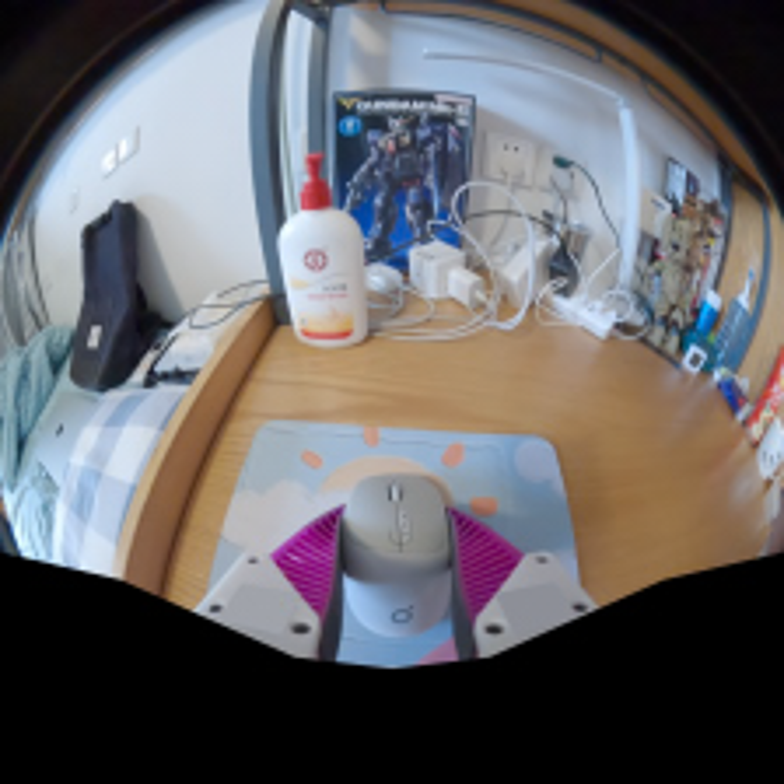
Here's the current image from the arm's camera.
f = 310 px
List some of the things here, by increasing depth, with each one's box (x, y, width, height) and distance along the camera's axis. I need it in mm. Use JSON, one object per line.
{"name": "blue mouse pad", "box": [210, 420, 371, 248], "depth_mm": 226}
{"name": "white lotion pump bottle", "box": [276, 154, 92, 192], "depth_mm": 244}
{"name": "Gundam model box", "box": [332, 91, 144, 182], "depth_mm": 319}
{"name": "white power adapter", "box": [497, 238, 59, 70], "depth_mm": 337}
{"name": "white power strip", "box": [553, 294, 63, 46], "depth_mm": 339}
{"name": "white wall socket", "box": [550, 164, 34, 36], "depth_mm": 342}
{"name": "white wall socket", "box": [483, 133, 53, 53], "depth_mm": 343}
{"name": "white power adapter", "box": [410, 242, 56, 56], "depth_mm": 366}
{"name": "white power adapter", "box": [448, 270, 38, 38], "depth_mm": 367}

